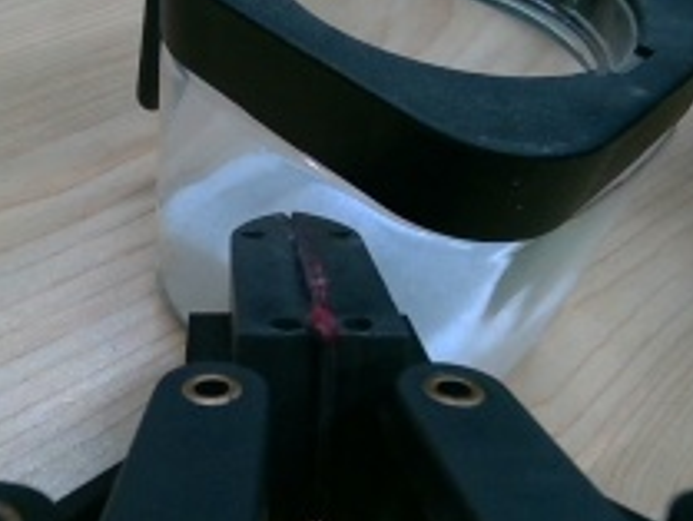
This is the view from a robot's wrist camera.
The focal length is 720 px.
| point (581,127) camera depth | 0.090m. |
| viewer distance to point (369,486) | 0.082m. |
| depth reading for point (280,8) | 0.096m. |
